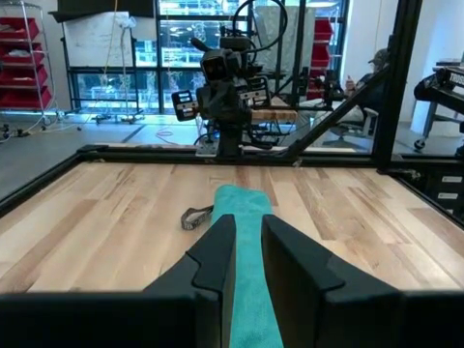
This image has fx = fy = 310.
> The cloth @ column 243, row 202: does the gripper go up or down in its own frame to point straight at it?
down
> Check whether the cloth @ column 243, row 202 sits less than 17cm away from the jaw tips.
no
